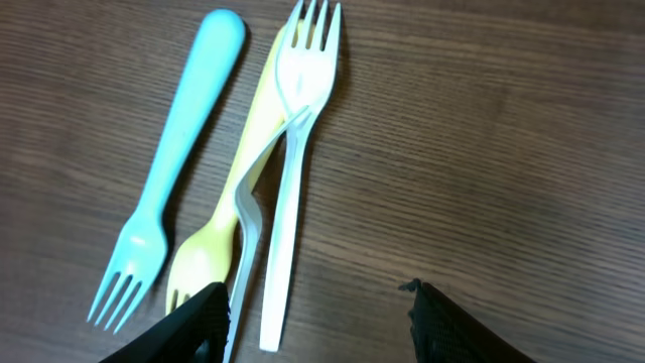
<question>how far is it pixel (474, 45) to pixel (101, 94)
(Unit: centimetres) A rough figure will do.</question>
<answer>19 centimetres</answer>
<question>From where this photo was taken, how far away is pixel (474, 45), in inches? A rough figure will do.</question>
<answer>6 inches</answer>
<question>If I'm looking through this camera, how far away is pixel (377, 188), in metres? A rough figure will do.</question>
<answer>0.15 metres</answer>
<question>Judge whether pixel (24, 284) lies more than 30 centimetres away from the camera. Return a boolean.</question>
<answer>false</answer>
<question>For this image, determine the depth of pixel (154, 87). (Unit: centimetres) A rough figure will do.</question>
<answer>16 centimetres</answer>
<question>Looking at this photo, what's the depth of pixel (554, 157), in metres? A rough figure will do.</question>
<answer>0.15 metres</answer>
